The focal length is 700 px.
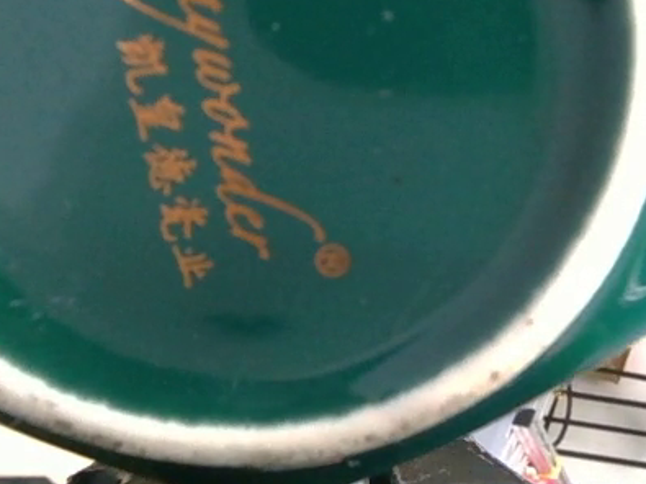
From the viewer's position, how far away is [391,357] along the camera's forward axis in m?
0.07

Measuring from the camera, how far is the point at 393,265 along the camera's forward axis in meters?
0.07

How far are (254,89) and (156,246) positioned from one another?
0.060 ft

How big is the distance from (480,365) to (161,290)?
3.2 cm

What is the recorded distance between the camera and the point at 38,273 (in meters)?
0.07

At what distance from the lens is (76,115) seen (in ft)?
0.21

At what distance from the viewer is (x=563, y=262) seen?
0.07 metres

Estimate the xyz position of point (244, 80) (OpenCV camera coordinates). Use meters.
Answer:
(-0.007, -0.014, 0.063)

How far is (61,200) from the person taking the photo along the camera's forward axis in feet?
0.22

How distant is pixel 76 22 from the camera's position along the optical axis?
0.06 metres

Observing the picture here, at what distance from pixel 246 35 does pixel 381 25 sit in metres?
0.01

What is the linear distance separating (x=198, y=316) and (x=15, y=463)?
0.46m

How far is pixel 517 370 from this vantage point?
2.65 inches

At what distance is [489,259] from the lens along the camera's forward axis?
0.218ft

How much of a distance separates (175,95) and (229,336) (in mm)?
24

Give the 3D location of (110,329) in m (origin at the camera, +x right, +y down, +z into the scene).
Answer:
(-0.021, 0.009, 0.072)

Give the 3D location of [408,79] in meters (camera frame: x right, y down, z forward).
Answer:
(0.008, -0.014, 0.061)
